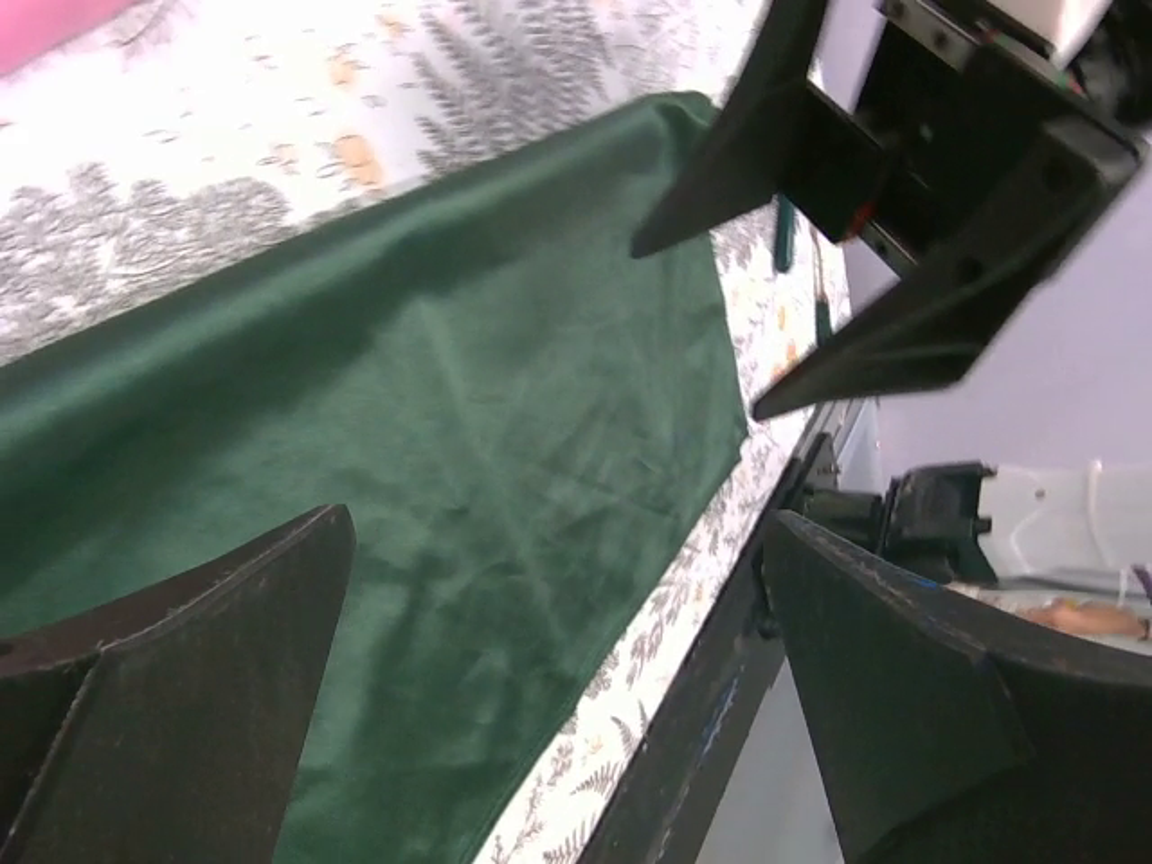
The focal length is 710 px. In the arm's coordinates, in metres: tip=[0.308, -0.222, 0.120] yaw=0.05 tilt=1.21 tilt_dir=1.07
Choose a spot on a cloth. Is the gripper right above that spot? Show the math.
Cloth: at (458, 364)
Going straight down, the gripper lands at: (282, 506)
Gap right in the picture: about 0.070 m
Gap up in the picture: about 0.050 m
Picture right, in the arm's axes = (cos(yaw), sin(yaw)) = (cos(0.05), sin(0.05)) = (0.999, 0.050)
Picture up, in the arm's axes = (-sin(yaw), cos(yaw)) = (-0.050, 0.999)
Move = gap right * picture right + gap up * picture up = 0.070 * (0.999, 0.050) + 0.050 * (-0.050, 0.999) = (0.067, 0.053) m
Goal = tip + move = (0.308, -0.222) + (0.067, 0.053) = (0.375, -0.169) m
Distance to move = sqrt(0.067^2 + 0.053^2) = 0.085 m
Lined up (within 0.02 m)? 0.085 >= 0.02, so no
